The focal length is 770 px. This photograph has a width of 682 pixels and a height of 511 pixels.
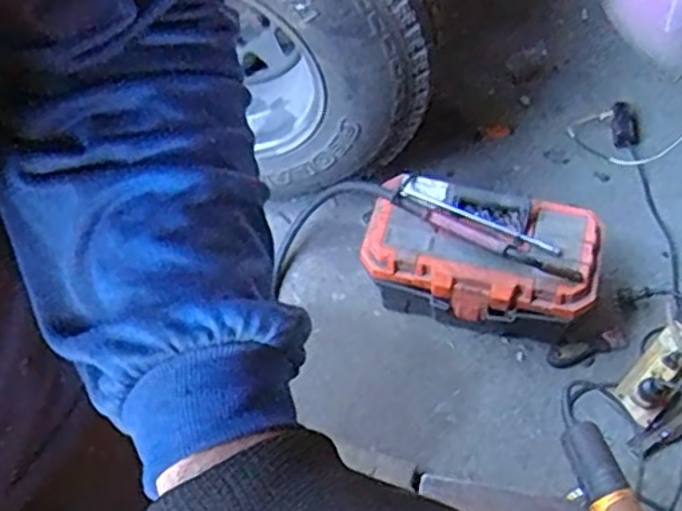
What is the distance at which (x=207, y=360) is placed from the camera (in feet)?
0.863

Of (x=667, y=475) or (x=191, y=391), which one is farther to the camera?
(x=667, y=475)

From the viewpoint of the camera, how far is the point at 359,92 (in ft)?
4.016

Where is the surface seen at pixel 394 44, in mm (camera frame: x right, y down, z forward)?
(80, -305, 1142)

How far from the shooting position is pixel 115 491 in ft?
1.985

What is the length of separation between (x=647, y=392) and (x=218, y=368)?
118.5 cm

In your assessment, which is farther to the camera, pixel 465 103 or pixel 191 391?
pixel 465 103

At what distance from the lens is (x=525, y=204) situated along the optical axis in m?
1.277

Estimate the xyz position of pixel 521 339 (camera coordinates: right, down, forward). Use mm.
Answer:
(324, 151, 1356)

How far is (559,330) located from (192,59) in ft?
3.914

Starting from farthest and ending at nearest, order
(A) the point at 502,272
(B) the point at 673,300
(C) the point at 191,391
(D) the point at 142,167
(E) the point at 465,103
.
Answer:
1. (E) the point at 465,103
2. (B) the point at 673,300
3. (A) the point at 502,272
4. (D) the point at 142,167
5. (C) the point at 191,391

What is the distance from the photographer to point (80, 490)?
23.55 inches

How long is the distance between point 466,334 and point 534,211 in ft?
0.866

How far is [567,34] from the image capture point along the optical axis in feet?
5.435

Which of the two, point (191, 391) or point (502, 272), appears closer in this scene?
point (191, 391)

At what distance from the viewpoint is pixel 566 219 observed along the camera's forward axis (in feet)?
4.125

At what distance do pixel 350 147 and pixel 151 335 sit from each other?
3.609 ft

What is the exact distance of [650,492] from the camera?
124.2 centimetres

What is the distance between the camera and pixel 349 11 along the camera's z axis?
1.072m

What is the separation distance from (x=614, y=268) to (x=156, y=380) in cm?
132.8

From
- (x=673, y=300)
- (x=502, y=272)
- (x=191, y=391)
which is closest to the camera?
(x=191, y=391)

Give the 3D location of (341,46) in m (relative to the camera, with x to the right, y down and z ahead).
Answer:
(0.003, -0.298, 1.132)

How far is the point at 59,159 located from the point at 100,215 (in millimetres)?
29
